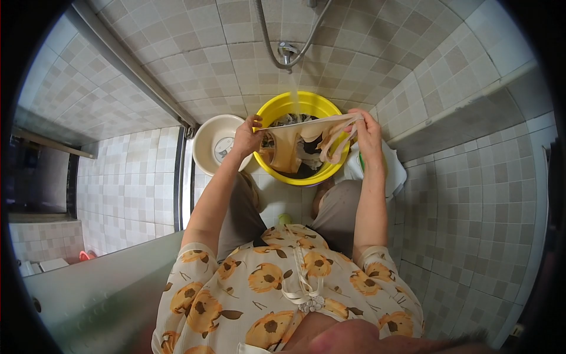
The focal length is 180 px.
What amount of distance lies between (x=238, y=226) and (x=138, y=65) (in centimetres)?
64.9

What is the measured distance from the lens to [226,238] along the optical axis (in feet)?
1.60

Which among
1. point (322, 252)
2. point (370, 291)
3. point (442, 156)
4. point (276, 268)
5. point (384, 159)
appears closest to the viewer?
point (370, 291)

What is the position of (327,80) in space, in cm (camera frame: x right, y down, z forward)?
(15.2, -37.9, 57.7)

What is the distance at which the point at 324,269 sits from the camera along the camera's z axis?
29.9cm

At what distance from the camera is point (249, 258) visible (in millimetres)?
325

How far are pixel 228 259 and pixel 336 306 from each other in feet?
0.73

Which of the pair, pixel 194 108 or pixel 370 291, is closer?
pixel 370 291

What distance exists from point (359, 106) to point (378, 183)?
552 mm

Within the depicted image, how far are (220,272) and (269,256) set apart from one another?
10.0 centimetres

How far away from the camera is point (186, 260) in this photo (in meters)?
0.26

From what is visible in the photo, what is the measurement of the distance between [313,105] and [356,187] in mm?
411

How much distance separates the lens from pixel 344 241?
1.548ft

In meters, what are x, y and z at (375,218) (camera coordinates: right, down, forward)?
(0.205, 0.078, 0.372)

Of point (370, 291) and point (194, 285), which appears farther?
point (370, 291)

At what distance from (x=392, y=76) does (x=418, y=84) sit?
0.12m

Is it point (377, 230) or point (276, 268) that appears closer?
point (276, 268)

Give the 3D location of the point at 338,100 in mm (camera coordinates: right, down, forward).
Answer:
(238, -372, 726)

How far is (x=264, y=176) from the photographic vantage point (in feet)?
3.14

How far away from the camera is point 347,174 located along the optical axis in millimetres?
710

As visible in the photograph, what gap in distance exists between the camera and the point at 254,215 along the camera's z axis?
0.54 meters

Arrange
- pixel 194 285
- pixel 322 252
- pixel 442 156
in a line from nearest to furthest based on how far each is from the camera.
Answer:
1. pixel 194 285
2. pixel 322 252
3. pixel 442 156

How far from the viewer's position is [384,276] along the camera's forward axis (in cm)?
26.7
